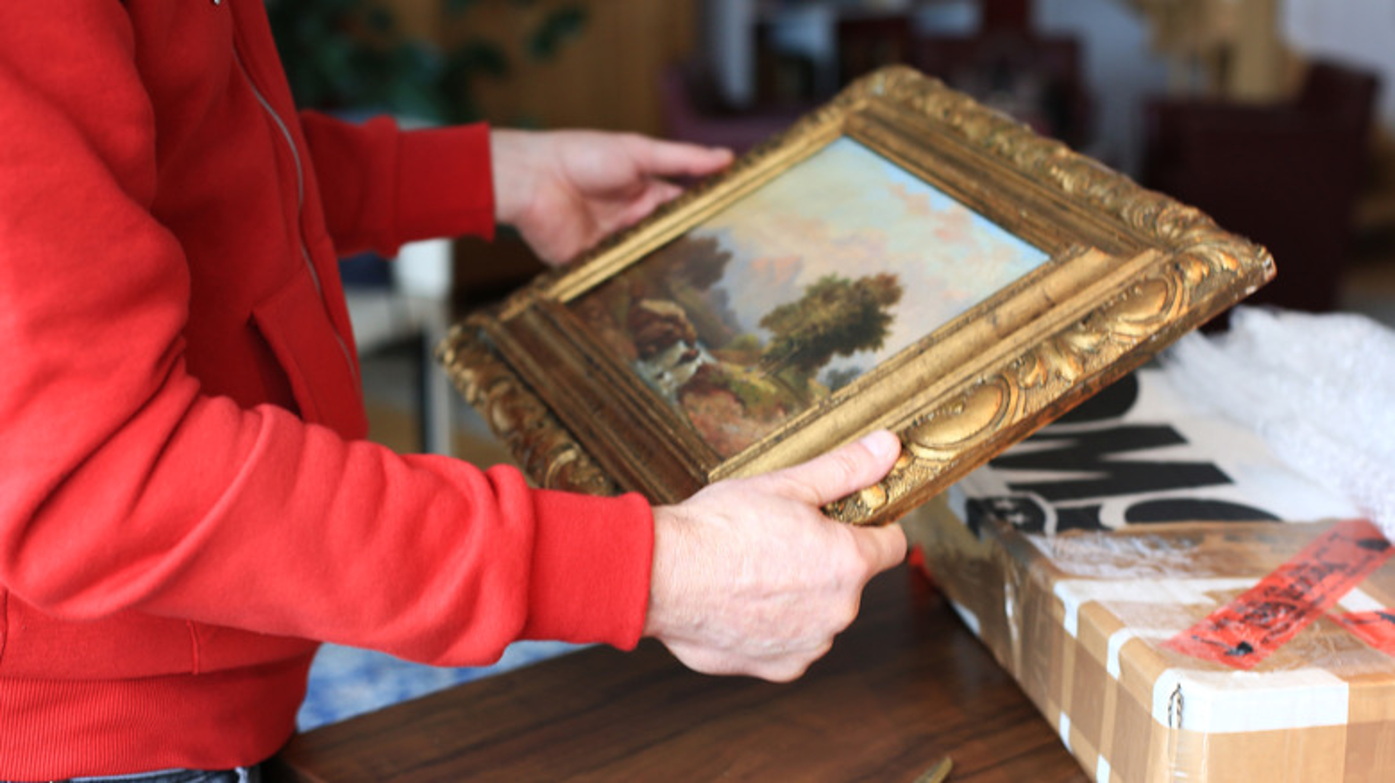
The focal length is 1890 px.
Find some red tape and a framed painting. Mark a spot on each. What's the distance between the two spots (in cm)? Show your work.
Red tape: pixel (1288, 597), depth ≈ 109.8 cm
Framed painting: pixel (848, 304), depth ≈ 116.4 cm
Difference in the image plane ≈ 30.5 cm
Depth difference = 116.4 - 109.8 = 6.6 cm
Total distance = √(difference in the image plane² + depth difference²) = √(30.5² + 6.6²) = 31.2 cm
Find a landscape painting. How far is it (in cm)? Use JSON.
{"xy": [800, 292], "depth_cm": 119.4}
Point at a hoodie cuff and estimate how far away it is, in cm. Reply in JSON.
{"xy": [591, 569], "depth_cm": 97.8}
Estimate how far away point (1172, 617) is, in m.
1.073
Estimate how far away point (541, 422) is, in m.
1.210
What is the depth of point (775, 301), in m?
1.196
